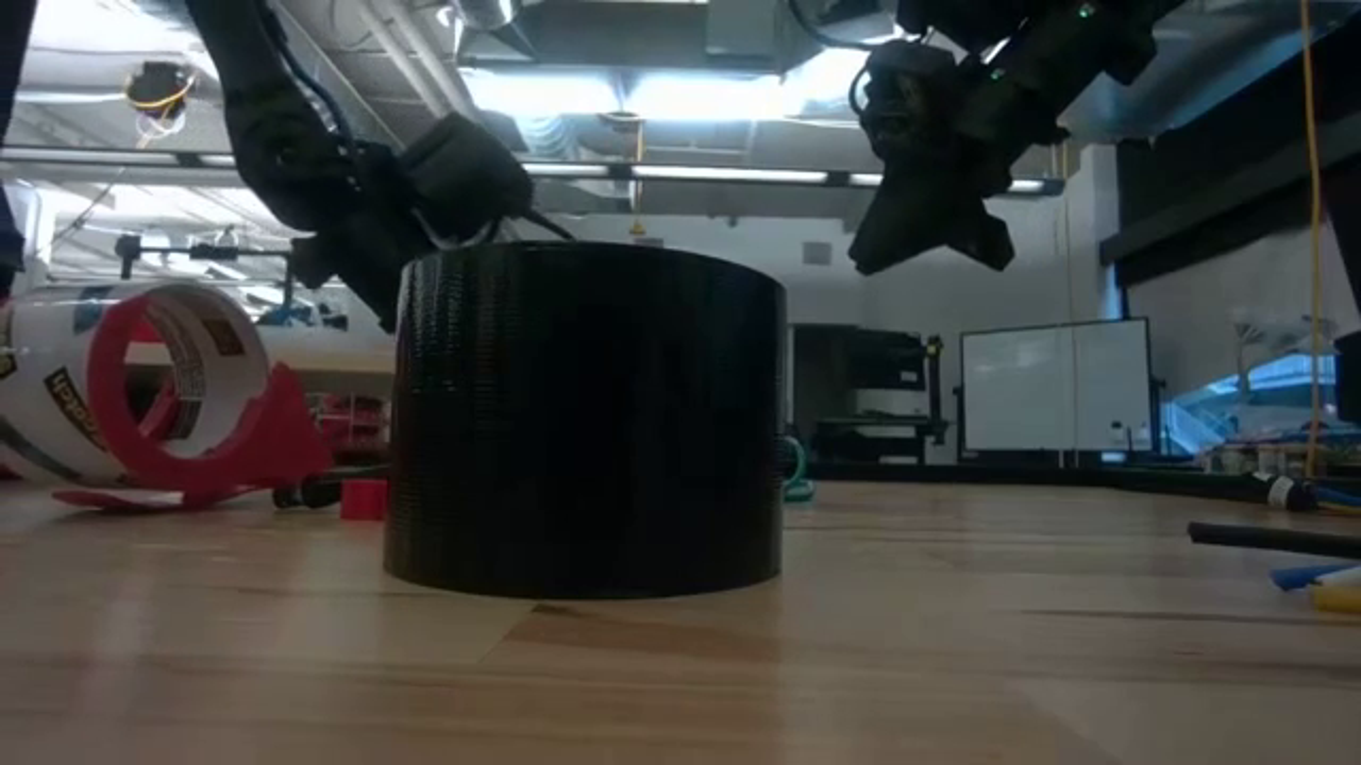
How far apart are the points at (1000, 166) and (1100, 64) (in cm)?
8.6
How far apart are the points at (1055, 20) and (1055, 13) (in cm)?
0.5
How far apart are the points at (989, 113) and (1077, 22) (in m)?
0.073
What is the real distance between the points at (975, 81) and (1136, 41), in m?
0.093
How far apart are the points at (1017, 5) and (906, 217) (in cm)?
15.2
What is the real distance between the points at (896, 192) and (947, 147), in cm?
4.1
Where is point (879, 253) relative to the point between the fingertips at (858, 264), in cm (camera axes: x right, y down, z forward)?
1.5, -0.7, 0.2
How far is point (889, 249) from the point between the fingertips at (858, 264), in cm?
2.3
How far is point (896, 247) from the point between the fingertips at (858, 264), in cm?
2.7
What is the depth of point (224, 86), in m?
0.412
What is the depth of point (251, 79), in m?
0.416
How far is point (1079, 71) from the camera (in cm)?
41.8
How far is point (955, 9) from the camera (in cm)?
44.2
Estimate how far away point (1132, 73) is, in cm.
43.4
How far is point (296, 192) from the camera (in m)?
0.412
